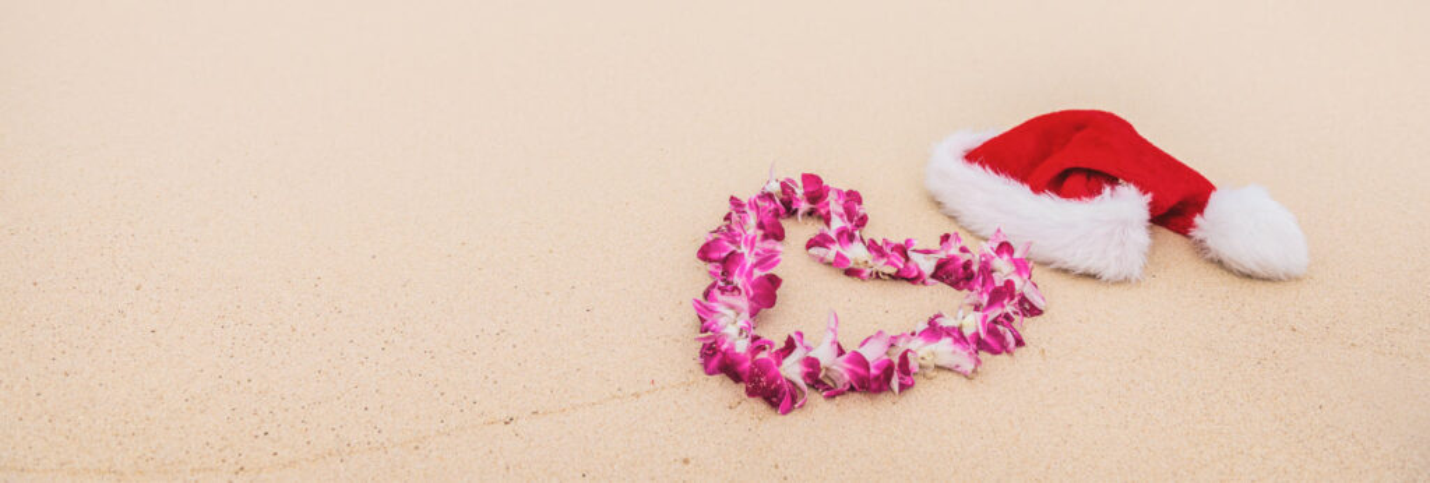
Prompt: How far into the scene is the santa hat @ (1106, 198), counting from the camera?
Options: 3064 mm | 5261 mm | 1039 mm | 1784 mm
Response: 1039 mm

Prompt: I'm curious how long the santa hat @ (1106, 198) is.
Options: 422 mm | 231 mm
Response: 422 mm

